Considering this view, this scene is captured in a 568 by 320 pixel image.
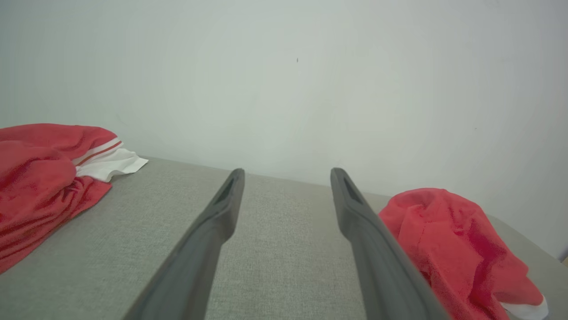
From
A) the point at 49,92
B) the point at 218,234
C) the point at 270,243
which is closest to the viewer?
the point at 218,234

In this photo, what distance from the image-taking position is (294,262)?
0.26 meters

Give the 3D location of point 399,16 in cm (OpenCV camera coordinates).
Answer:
(26.7, -35.7, 48.7)

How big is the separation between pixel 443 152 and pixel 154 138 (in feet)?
2.73

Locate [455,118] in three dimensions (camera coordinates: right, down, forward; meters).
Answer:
(0.490, -0.146, 0.604)

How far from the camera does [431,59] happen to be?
531 millimetres

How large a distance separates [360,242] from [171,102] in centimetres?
58.5

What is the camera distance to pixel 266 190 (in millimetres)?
401

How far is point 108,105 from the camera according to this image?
0.52 meters

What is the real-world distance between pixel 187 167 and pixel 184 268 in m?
0.40

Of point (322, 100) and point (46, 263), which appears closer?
point (46, 263)

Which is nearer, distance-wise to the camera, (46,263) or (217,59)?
(46,263)

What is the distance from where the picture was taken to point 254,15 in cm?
47.4

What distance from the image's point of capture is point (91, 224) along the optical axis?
24.5 cm

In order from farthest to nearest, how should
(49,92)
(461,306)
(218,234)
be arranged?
(49,92)
(461,306)
(218,234)

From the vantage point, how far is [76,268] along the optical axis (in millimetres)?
197

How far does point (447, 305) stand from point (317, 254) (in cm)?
14.0

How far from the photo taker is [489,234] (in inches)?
9.25

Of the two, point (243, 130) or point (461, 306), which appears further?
point (243, 130)

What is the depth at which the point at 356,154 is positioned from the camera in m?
0.63

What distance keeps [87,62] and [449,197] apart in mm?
767

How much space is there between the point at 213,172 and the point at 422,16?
23.40 inches

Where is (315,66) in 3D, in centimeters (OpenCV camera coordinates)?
(7.6, -25.3, 52.3)
